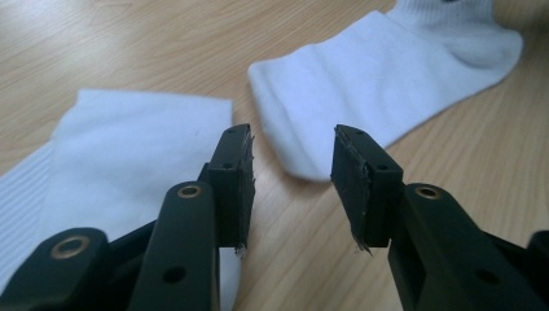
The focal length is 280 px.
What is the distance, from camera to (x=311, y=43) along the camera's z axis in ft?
0.619

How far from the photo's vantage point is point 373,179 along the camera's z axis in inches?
2.95

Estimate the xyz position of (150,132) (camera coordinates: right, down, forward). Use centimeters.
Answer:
(-6.1, -1.1, 13.7)

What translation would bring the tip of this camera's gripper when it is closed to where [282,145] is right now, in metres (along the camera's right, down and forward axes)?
(-0.006, -0.007, 0.031)

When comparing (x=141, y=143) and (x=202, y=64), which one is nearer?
(x=141, y=143)

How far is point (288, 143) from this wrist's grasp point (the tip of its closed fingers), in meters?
0.032

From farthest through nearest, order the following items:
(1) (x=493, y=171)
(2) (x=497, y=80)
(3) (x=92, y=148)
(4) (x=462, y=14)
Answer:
(4) (x=462, y=14) > (2) (x=497, y=80) > (1) (x=493, y=171) > (3) (x=92, y=148)

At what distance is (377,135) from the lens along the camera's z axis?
0.159 meters

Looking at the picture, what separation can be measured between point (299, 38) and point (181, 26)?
3.12 inches

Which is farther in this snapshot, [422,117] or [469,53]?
[469,53]

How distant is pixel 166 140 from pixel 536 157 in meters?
0.205

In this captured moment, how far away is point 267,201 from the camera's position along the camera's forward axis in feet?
0.449

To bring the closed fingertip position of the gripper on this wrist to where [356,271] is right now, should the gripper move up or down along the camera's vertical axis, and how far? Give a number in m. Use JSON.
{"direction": "down", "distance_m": 0.050}

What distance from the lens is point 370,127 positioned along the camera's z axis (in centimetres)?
16.1

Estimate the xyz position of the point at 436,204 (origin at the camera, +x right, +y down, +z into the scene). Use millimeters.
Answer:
(40, 12, 68)

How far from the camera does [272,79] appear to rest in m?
0.165

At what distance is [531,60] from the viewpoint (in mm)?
198

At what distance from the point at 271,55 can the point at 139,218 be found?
0.123 meters

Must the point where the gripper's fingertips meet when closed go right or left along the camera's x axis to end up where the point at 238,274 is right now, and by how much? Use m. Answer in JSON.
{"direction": "left", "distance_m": 0.025}

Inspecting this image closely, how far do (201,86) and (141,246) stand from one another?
0.116 metres

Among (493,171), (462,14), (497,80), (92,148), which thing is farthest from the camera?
(462,14)

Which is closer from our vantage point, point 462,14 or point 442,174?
point 442,174

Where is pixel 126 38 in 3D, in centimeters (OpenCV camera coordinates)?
(-9.5, -7.5, 17.9)

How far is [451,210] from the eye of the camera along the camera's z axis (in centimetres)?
6.6

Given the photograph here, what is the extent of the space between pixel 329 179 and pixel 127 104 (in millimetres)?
113

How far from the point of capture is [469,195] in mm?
147

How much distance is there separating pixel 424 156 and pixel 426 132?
16 mm
